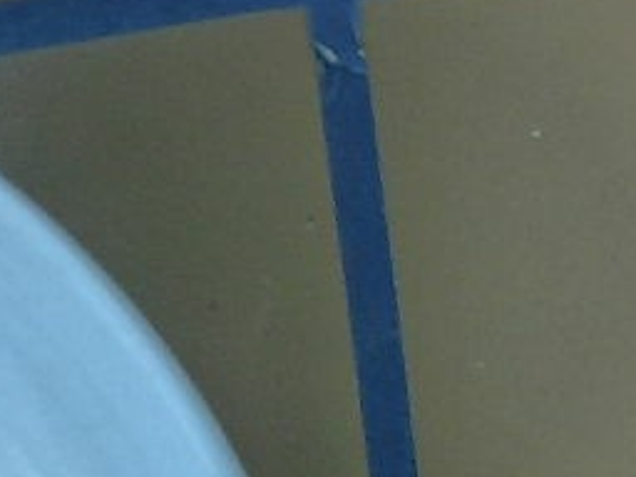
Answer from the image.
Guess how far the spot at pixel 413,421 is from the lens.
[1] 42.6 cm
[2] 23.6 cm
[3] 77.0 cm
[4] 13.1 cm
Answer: 2
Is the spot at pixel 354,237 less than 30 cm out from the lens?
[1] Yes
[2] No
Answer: 1
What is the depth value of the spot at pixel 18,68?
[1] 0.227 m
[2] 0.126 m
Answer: 1
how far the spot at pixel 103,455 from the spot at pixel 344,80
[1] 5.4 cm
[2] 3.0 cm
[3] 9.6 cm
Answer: 3
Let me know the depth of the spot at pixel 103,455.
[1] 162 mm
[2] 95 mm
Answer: 1
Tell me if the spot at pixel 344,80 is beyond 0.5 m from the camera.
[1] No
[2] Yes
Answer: 1
